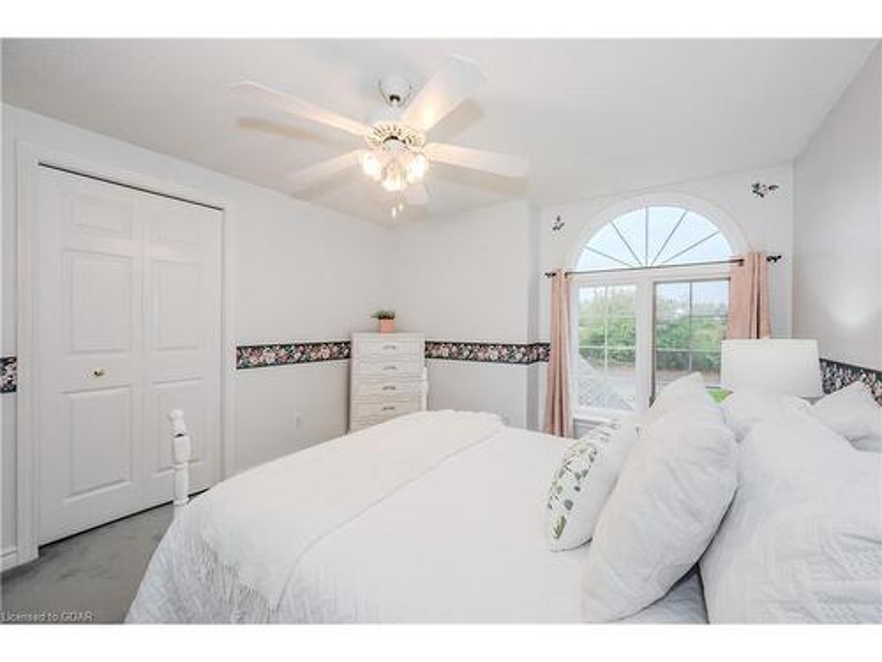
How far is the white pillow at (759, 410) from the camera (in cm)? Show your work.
Opposite edges: (732, 431), (806, 400)
Real span ≈ 27.2 cm
Apparent span = sqrt((806 - 732)^2 + (431 - 400)^2) = 80 px
Focal length ≈ 370 px
Depth = focal length * real span / apparent span = 370 * 27.2 / 80 = 125.8 cm
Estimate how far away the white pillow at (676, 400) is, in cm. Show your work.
Opposite edges: (641, 424), (721, 413)
Real span ≈ 30.9 cm
Apparent span = sqrt((721 - 641)^2 + (424 - 413)^2) = 81 px
Depth = focal length * real span / apparent span = 370 * 30.9 / 81 = 141.1 cm
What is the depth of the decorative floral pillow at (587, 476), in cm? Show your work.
Opposite edges: (611, 421), (552, 550)
Real span ≈ 40.0 cm
Apparent span = sqrt((611 - 552)^2 + (550 - 421)^2) = 142 px
Depth = focal length * real span / apparent span = 370 * 40.0 / 142 = 104.2 cm
